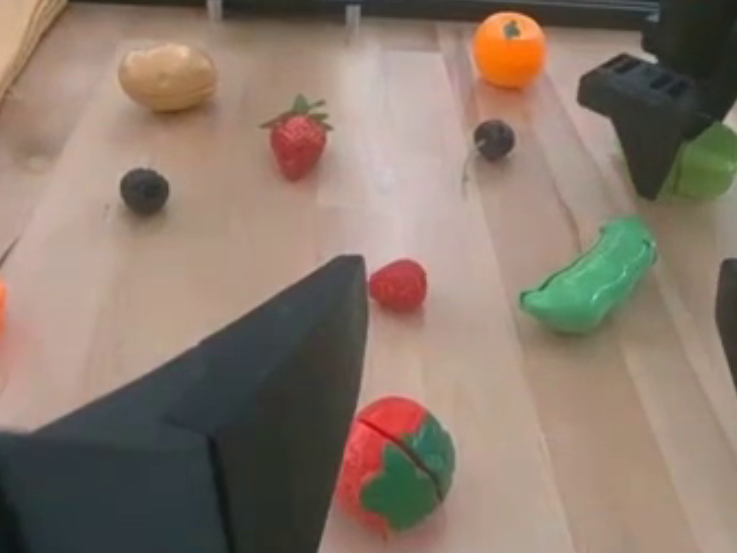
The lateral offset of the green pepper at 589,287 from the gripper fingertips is 1.9 inches right.
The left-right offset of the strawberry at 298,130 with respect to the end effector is 4.1 inches left.
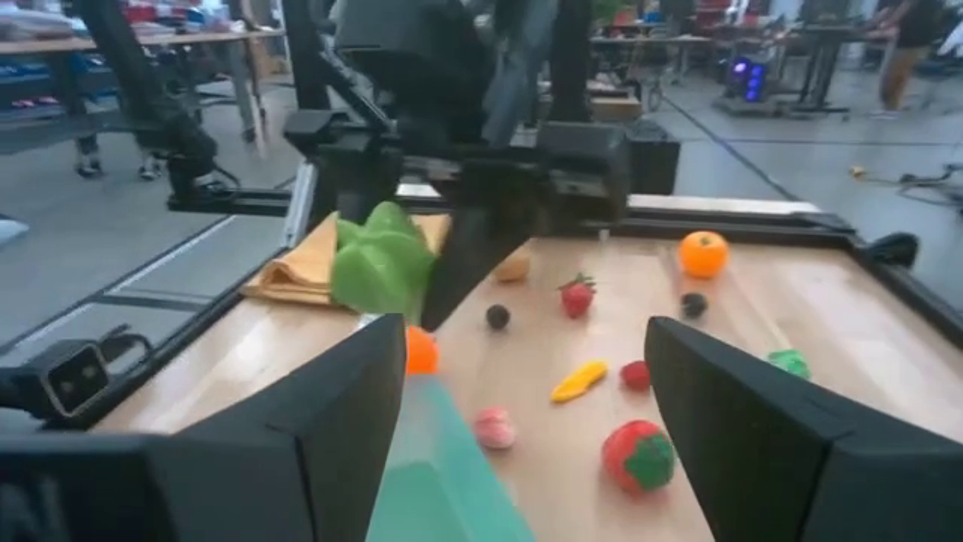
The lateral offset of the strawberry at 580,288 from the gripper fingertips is 3.6 inches right.
